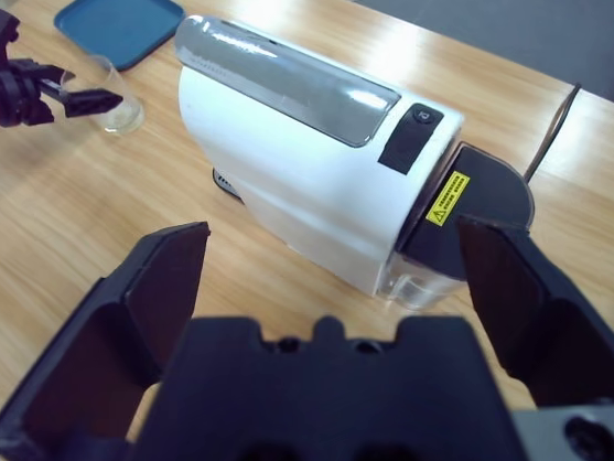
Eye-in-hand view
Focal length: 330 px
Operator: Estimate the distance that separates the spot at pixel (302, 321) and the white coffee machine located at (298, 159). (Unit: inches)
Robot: approx. 8.6in
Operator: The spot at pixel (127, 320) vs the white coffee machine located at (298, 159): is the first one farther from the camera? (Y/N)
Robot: N
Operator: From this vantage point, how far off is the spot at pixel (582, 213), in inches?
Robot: approx. 15.0in
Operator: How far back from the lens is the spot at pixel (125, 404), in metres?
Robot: approx. 0.076m
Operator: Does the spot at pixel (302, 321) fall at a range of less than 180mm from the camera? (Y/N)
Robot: N
